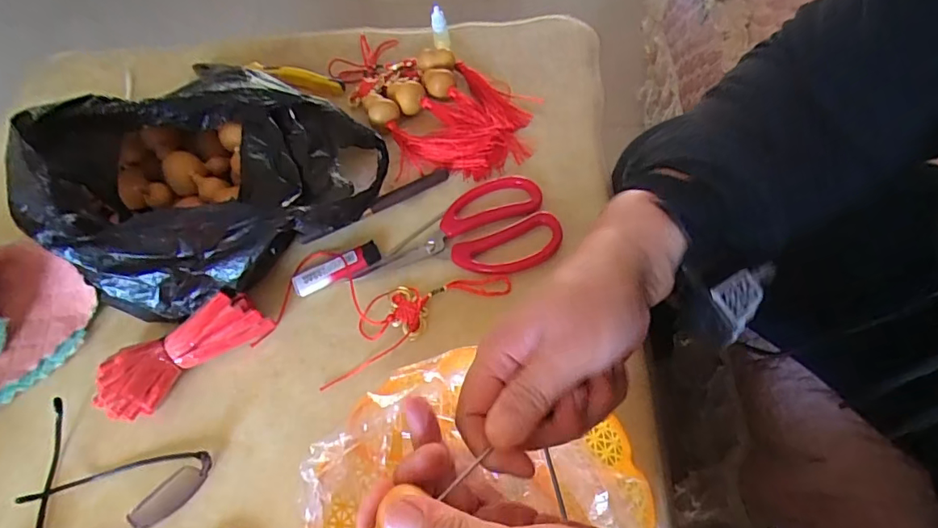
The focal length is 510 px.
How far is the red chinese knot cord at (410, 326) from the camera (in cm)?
43.5
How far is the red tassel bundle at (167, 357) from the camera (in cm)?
41.7
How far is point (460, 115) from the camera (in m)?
0.538
